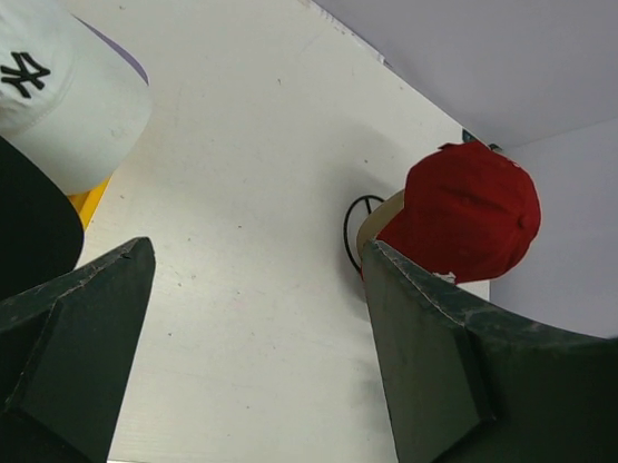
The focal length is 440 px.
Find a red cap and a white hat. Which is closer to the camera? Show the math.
Red cap: pixel (467, 224), depth ≈ 52.7 cm
White hat: pixel (66, 95), depth ≈ 38.3 cm
Comparison: 38.3 < 52.7
Closer to the camera: white hat
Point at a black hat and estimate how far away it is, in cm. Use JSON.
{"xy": [2, 228], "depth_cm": 33.8}
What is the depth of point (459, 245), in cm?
53.8
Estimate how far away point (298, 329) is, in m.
0.608
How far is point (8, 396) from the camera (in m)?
0.070
